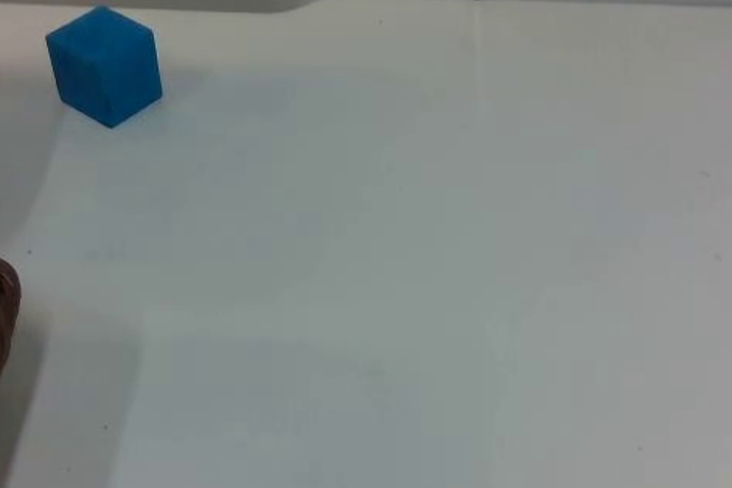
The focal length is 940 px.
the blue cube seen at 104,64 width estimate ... 7cm.
